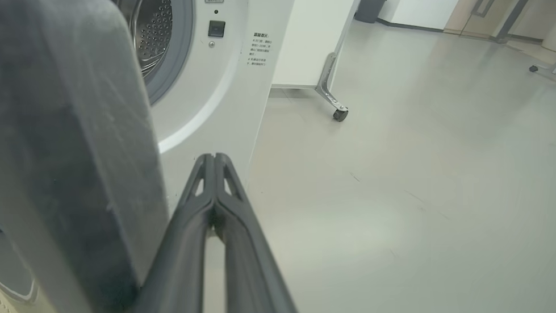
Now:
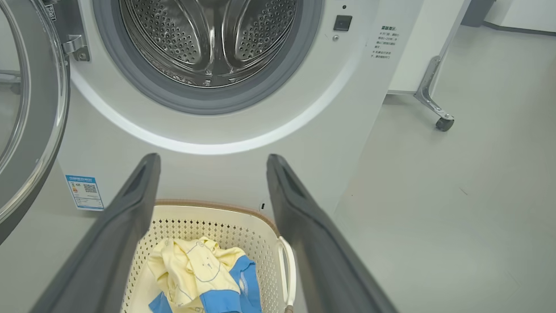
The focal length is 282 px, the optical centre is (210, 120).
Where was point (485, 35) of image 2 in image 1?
[378, 31]
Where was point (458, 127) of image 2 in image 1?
[353, 118]
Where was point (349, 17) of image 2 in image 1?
[222, 23]
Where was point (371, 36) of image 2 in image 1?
[245, 43]
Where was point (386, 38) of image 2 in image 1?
[259, 45]
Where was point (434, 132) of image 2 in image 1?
[332, 123]
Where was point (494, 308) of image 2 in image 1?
[378, 287]
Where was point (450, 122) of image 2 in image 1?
[345, 113]
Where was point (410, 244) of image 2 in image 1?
[307, 234]
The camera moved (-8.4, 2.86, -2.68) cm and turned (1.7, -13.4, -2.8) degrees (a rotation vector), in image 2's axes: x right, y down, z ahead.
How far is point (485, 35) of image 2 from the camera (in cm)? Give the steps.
Match in image 1: (378, 31)
Lens distortion: too large to triangulate
Estimated depth ≈ 224.0 cm
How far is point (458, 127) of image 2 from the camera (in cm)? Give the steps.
Match in image 1: (353, 118)
Lens distortion: too large to triangulate
Estimated depth ≈ 103.7 cm
